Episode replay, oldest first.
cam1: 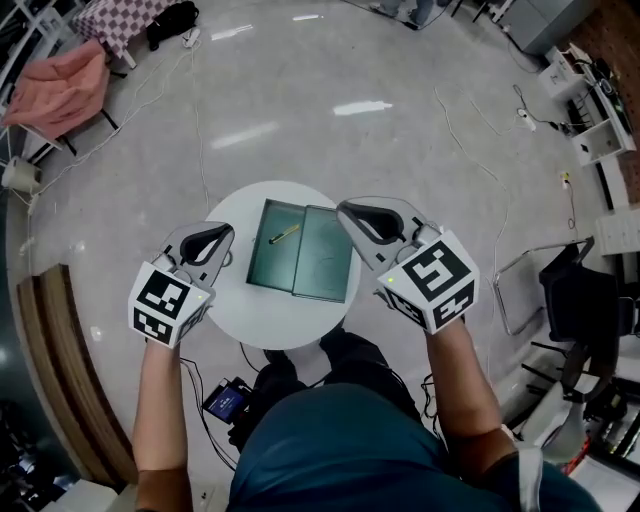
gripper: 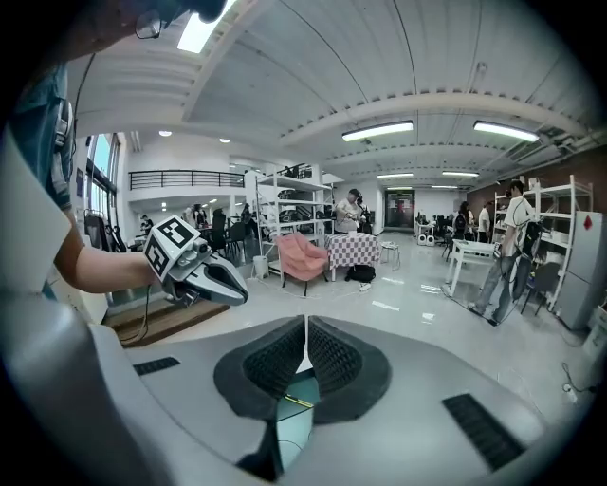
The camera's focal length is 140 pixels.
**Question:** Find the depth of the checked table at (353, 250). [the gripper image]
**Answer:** roughly 3.82 m

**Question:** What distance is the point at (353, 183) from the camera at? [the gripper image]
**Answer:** roughly 9.19 m

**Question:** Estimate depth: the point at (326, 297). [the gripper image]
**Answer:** roughly 3.28 m

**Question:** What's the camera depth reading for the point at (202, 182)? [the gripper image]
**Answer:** roughly 9.98 m

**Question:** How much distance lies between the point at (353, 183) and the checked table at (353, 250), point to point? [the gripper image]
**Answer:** roughly 7.18 m

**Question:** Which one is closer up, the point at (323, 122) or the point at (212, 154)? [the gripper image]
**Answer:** the point at (323, 122)

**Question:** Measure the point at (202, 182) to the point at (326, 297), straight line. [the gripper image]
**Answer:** roughly 12.87 m

